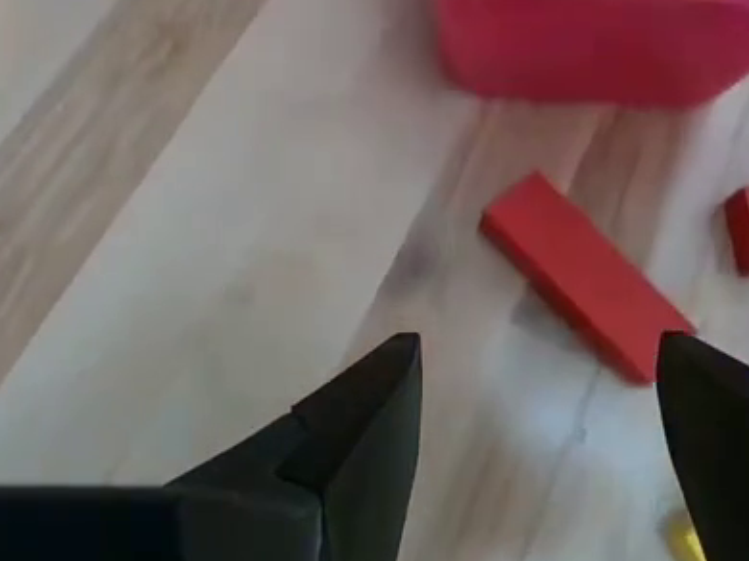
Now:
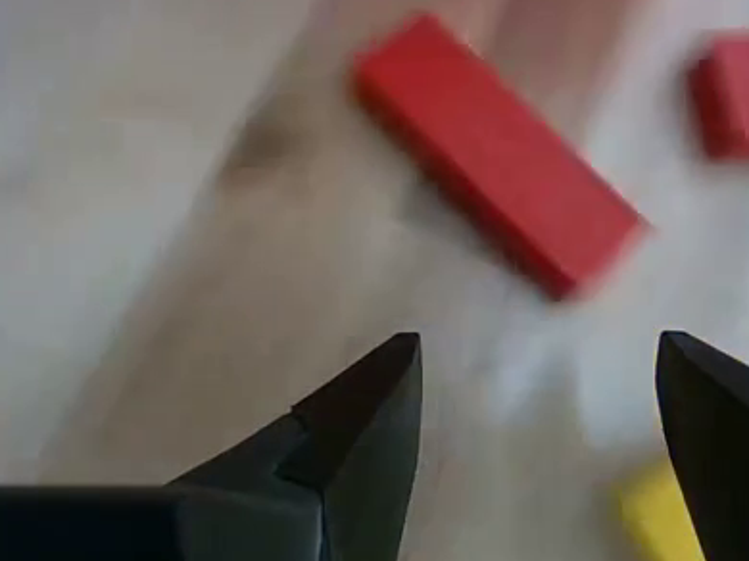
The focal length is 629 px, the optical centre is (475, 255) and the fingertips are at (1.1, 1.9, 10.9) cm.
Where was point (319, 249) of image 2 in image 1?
[456, 346]
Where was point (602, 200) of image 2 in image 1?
[658, 307]
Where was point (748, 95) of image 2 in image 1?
out of view
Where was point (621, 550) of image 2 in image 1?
out of view
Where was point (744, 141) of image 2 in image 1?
out of view
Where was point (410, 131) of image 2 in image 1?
[525, 262]
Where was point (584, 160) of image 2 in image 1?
[646, 277]
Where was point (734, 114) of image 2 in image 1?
out of view
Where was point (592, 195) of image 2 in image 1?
[651, 302]
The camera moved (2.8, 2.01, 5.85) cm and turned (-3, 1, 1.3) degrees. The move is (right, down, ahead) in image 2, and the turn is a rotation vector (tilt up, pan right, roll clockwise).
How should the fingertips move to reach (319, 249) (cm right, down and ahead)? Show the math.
Match in image 1: (456, 346)
Lens distortion: small
Corrected for the turn = (456, 346) rotated by (3, -1, -1.3) degrees = (447, 313)
Parallax in x = 447 - 319 = 128 px
Pixels from centre = 447 - 475 = -28 px
Depth = (focal length * move right - pixels from centre * move ahead) / parallax = (629 * 2.8 - (-28) * 5.85) / 128 = (1761.2 - (-163.8)) / 128 = 1925 / 128 = 15.0 cm
Right of the camera = (x - centre x) * depth / focal length = (319 - 475) * 15.0 / 629 = -3.7 cm
Down from the camera = (y - centre y) * depth / focal length = (249 - 255) * 15.0 / 629 = -0.1 cm
From the fingertips = (right, down, depth) - fingertips = (-3.7, -0.1, 15.0) - (1.1, 1.9, 10.9) = (-4.8, -2.0, 4.1) cm
Between the fingers? no
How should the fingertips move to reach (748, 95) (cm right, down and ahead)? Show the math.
Match in image 1: out of view, so can't triangulate
Depth by eye ≈ 15.9 cm
Right of the camera = (x - centre x) * depth / focal length = (748 - 475) * 15.9 / 629 = 6.9 cm
Down from the camera = (y - centre y) * depth / focal length = (95 - 255) * 15.9 / 629 = -4.0 cm
From the fingertips = (right, down, depth) - fingertips = (6.9, -4.0, 15.9) - (1.1, 1.9, 10.9) = (5.8, -5.9, 5.0) cm
Between the fingers? no
